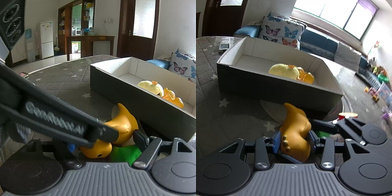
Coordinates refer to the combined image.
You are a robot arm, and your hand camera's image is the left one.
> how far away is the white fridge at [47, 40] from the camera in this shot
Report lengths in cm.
The camera sees the white fridge at [47, 40] at a depth of 338.7 centimeters.
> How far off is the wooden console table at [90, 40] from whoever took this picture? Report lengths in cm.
The camera sees the wooden console table at [90, 40] at a depth of 200.2 centimeters.
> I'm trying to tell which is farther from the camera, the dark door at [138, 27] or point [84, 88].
Measured from the camera, the farther of the dark door at [138, 27] and point [84, 88] is the dark door at [138, 27].
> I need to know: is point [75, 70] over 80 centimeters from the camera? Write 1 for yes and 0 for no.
0
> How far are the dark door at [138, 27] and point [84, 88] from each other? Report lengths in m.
The real-world distance between the dark door at [138, 27] and point [84, 88] is approximately 2.495 meters.
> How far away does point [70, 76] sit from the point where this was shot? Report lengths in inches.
From the viewpoint of this photo, point [70, 76] is 15.9 inches away.
